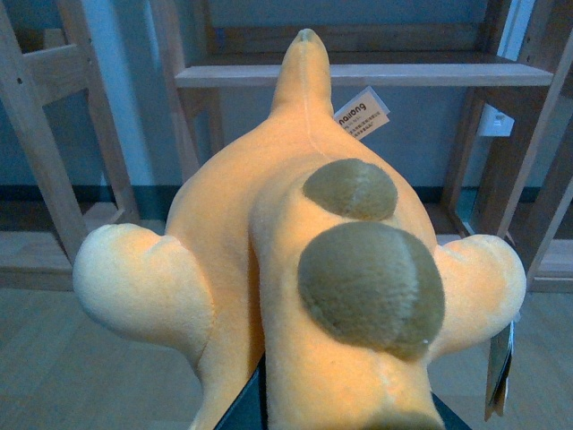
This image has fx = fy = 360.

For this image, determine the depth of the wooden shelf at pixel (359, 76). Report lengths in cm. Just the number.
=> 60
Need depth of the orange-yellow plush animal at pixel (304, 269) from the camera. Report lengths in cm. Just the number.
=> 6
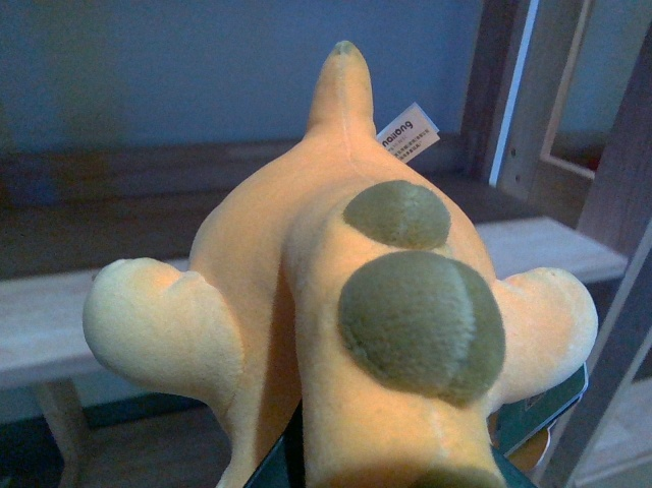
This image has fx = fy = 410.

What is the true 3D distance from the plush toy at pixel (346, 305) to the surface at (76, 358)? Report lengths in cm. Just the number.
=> 25
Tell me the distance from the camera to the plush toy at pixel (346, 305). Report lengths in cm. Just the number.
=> 6
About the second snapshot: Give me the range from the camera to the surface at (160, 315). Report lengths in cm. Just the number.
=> 12
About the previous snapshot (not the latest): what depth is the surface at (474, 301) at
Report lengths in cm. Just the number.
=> 14
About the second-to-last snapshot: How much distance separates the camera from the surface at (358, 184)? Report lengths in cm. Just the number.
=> 7
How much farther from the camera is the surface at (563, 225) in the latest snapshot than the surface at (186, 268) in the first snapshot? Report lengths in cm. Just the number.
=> 31
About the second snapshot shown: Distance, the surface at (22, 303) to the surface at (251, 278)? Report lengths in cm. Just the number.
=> 25
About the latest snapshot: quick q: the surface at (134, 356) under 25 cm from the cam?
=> Yes.
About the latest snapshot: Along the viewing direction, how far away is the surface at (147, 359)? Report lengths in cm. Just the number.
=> 11
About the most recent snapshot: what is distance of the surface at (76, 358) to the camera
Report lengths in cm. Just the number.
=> 24
